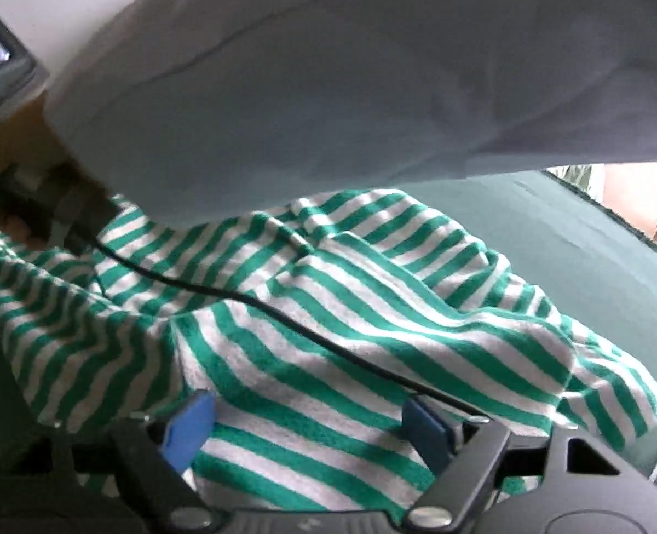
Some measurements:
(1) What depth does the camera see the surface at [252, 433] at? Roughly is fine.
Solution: 142 millimetres.
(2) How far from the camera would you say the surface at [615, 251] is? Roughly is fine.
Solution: 351 millimetres.
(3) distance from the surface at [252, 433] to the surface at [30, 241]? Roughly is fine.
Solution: 152 millimetres.
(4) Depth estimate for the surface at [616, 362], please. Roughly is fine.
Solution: 185 millimetres.
